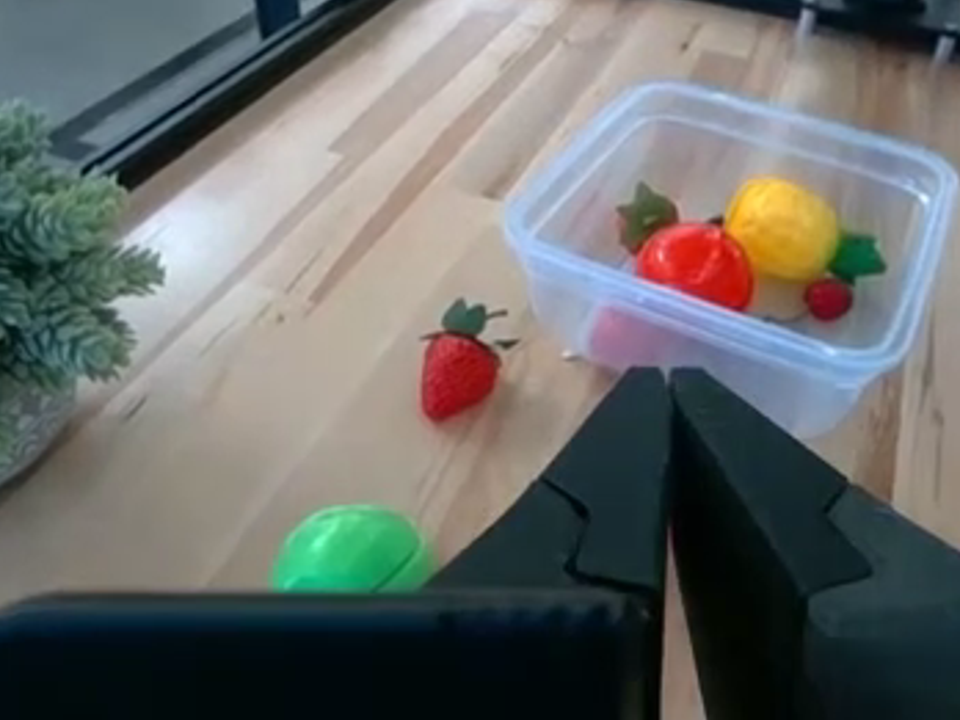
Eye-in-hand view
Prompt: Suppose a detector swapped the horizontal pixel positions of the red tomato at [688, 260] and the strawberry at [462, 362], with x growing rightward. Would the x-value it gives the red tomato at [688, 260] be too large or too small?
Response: too small

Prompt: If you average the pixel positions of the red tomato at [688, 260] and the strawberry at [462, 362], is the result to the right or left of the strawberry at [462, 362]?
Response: right

